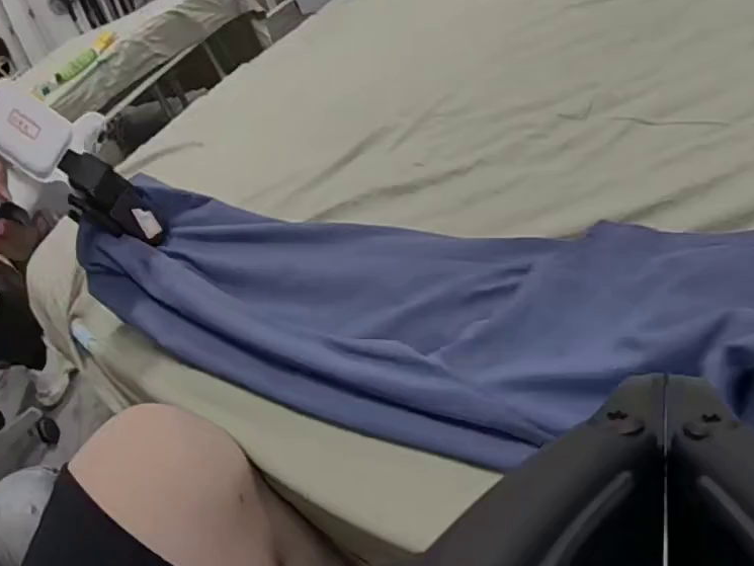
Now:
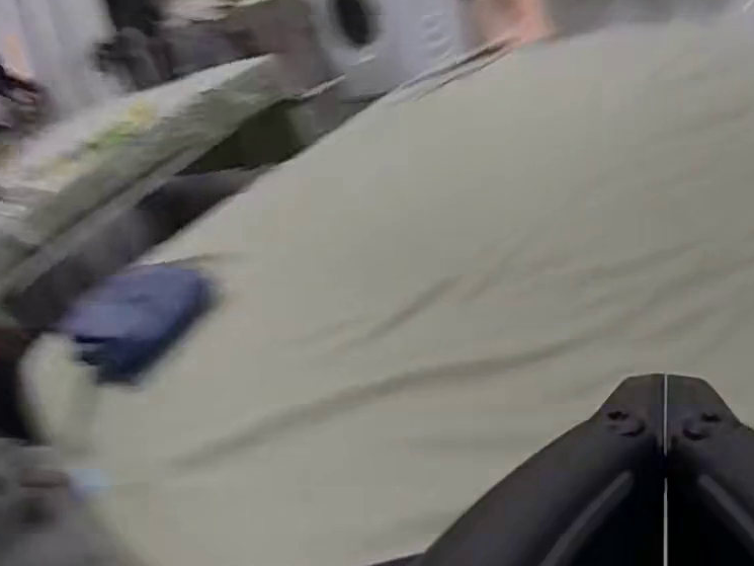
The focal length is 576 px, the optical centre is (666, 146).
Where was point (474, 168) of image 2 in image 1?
[409, 48]
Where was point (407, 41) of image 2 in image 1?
out of view
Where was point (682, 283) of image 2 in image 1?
[571, 119]
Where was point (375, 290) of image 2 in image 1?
[318, 147]
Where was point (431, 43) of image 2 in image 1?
out of view
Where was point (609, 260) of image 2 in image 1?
[513, 107]
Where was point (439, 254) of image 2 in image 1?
[374, 115]
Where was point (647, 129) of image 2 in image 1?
[562, 7]
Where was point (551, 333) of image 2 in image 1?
[458, 163]
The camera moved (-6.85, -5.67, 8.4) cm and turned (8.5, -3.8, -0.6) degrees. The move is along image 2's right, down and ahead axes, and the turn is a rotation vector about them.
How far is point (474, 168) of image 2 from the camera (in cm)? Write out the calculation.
Same point in image 1: (409, 48)
Lens distortion: too large to triangulate
Estimated depth ≈ 74.1 cm
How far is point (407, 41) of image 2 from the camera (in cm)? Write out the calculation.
Same point in image 1: out of view, so can't triangulate
Estimated depth ≈ 277.5 cm
